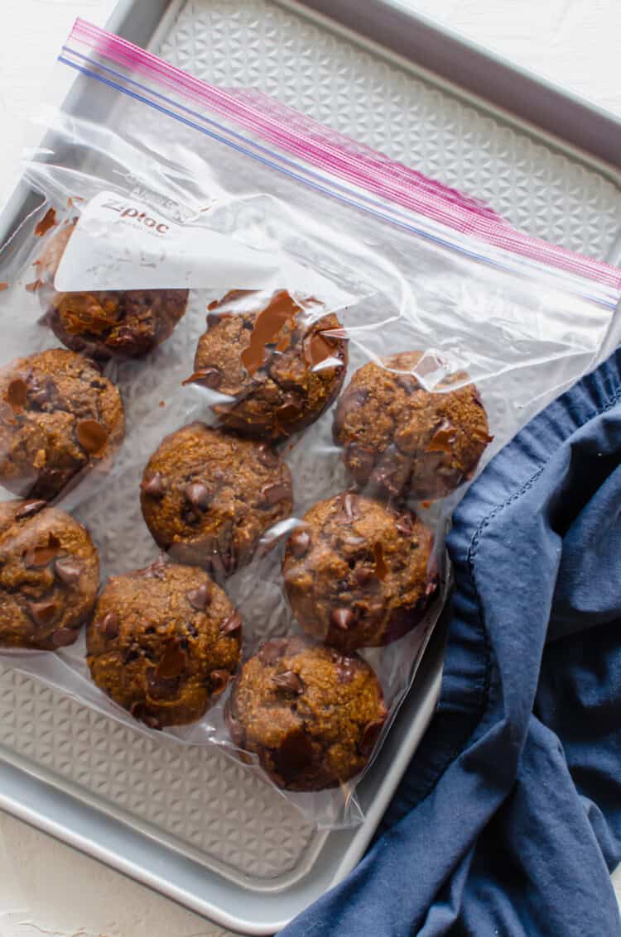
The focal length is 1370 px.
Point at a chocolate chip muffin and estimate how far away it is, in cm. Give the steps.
Position in the image: (163, 643)
Edge pixels: (161, 726), (165, 563)
Apparent span = sqrt((165 - 161)**2 + (726 - 563)**2) = 163 px
True span ~ 7.1 cm
Depth = focal length * true span / apparent span = 1370 * 7.1 / 163 = 59.7 cm
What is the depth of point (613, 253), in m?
0.678
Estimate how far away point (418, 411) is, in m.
0.595
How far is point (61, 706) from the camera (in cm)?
66.2
